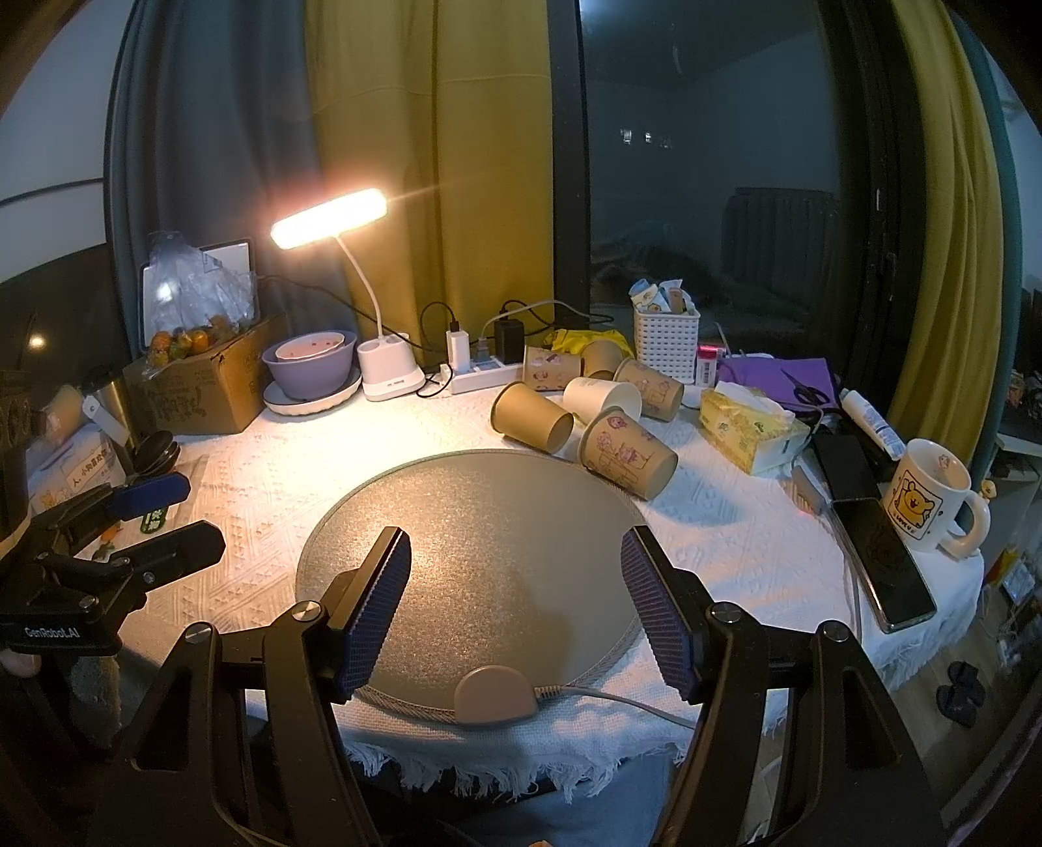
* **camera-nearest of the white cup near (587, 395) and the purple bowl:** white cup
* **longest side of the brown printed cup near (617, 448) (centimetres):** 9.6
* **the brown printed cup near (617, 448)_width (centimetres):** 6.0
